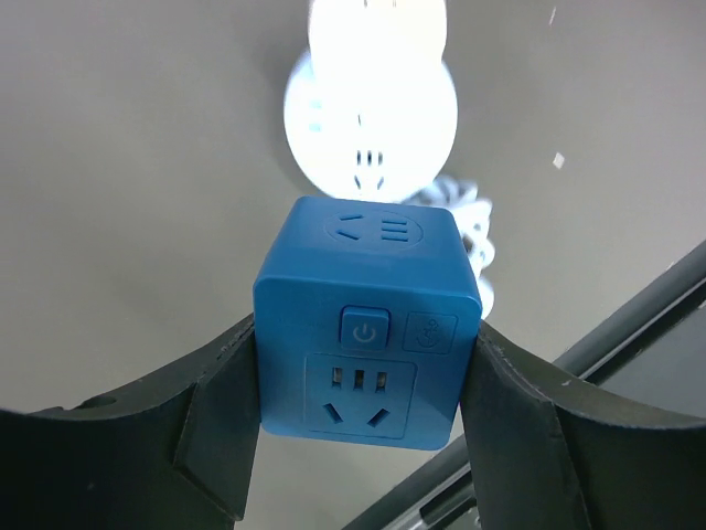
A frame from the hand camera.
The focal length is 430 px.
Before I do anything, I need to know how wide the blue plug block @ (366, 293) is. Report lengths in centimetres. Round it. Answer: 6 cm
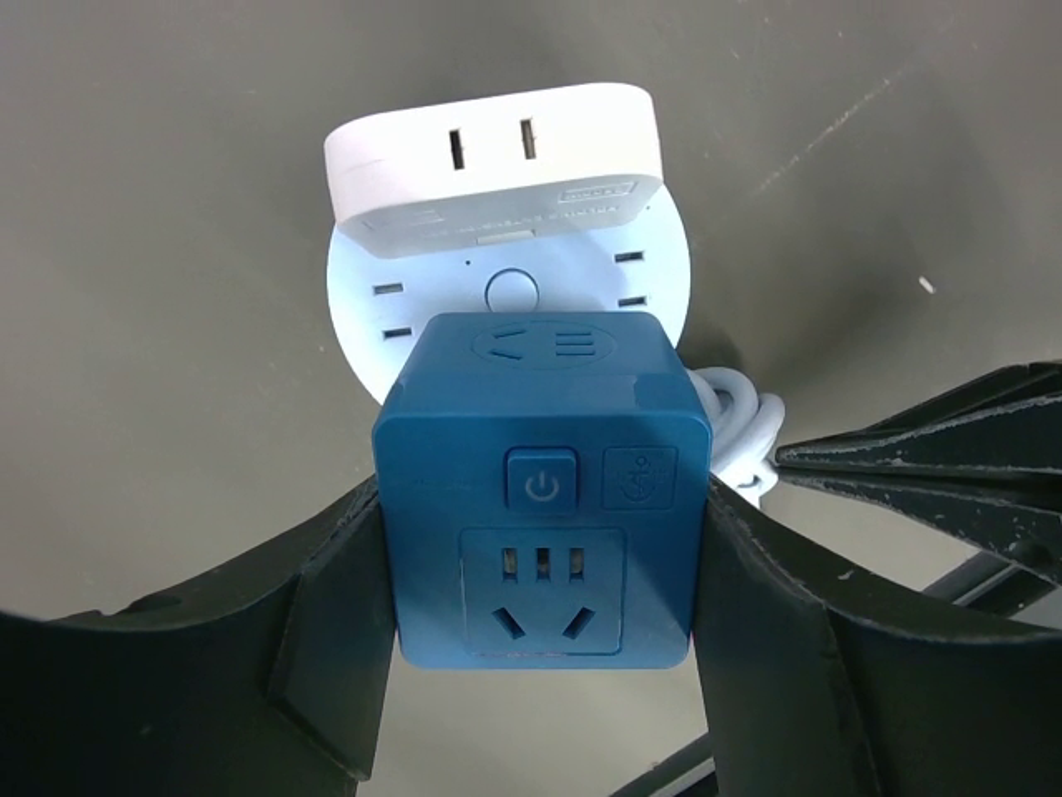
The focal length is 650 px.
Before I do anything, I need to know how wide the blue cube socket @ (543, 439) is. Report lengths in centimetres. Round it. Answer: 6 cm
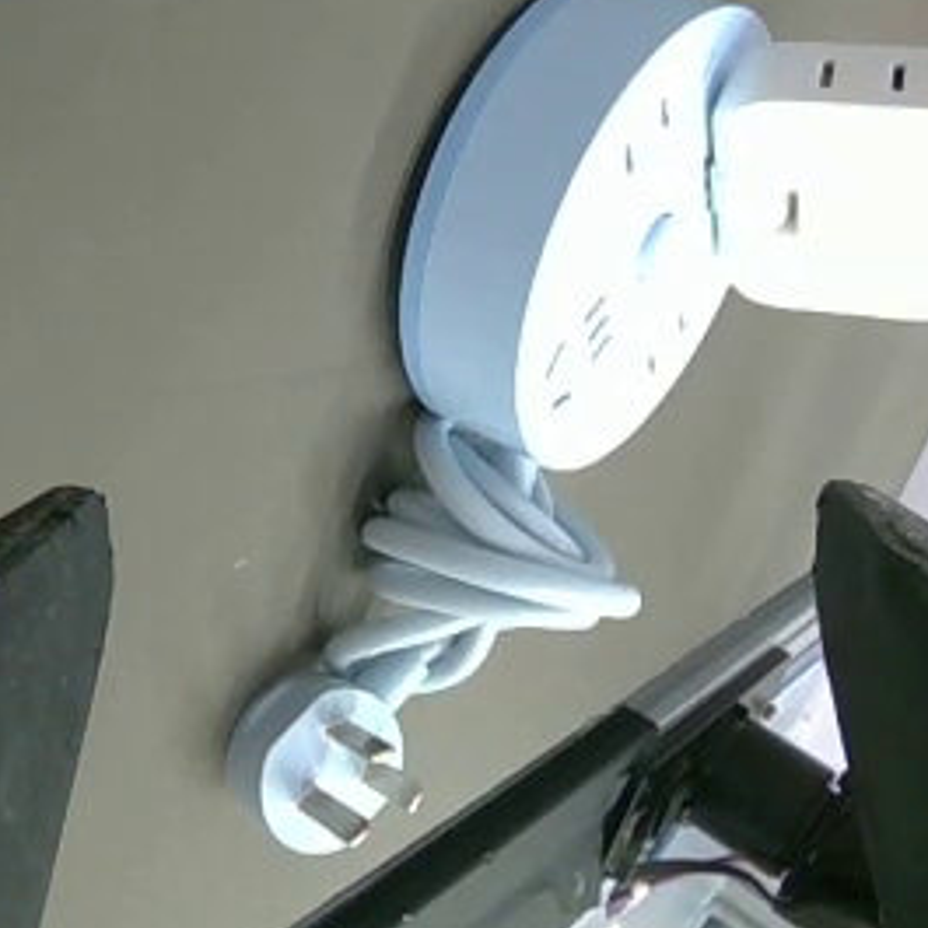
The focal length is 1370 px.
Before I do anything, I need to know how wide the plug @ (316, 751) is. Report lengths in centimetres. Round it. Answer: 4 cm
